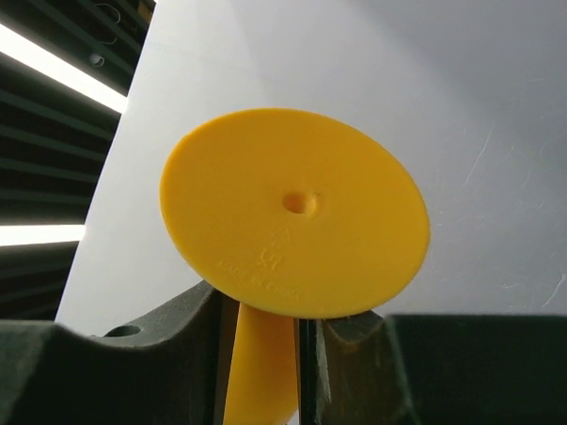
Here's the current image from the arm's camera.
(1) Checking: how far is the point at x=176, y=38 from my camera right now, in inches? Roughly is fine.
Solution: The camera is 26 in from the point at x=176, y=38.
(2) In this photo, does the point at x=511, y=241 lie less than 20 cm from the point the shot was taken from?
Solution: nope
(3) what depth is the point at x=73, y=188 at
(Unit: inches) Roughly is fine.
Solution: It's 88 in away.
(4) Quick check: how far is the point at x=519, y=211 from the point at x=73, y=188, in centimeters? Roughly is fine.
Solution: I get 235 cm.
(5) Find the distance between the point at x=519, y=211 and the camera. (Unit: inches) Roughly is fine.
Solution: It's 23 in away.
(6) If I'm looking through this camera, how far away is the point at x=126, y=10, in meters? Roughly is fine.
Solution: 2.21 m or so.
